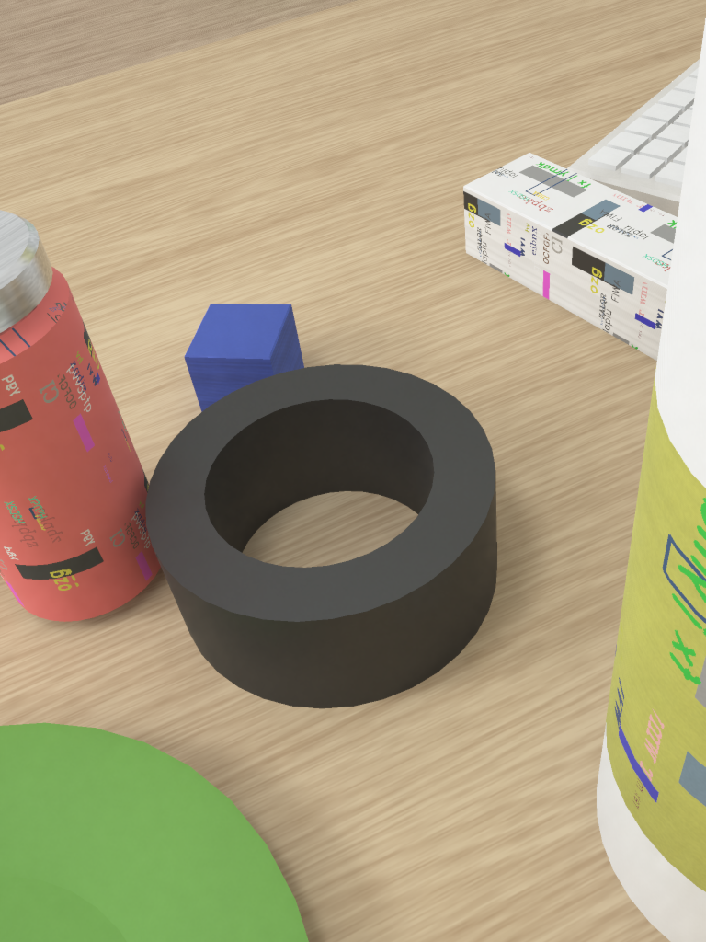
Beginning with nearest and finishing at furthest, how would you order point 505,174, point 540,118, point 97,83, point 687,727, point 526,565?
point 687,727, point 526,565, point 505,174, point 540,118, point 97,83

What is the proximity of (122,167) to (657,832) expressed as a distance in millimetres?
513

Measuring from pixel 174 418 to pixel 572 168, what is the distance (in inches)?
9.92

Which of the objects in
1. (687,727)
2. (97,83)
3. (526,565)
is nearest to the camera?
(687,727)

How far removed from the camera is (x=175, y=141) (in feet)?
1.981

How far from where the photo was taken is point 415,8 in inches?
28.23

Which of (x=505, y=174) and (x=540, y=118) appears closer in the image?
(x=505, y=174)

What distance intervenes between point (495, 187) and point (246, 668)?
0.870 ft

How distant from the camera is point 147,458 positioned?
0.390 m

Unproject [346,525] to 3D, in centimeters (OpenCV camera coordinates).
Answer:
(-0.3, 2.1, 35.0)

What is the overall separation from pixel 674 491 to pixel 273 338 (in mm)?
249

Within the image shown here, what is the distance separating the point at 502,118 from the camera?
1.869 feet

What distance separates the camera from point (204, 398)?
0.392 metres

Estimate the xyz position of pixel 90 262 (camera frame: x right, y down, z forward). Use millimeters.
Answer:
(-145, -115, 509)

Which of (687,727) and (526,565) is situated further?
(526,565)

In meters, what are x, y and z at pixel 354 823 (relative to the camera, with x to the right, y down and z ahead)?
(0.000, 0.103, 0.268)

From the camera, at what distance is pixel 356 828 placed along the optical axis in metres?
0.267

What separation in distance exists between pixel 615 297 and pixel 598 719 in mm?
191

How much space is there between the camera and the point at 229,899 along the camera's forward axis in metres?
0.245

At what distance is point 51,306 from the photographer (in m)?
0.263

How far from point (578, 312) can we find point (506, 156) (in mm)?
160

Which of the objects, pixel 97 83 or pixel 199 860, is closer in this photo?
pixel 199 860

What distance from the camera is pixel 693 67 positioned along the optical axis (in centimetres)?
55.5
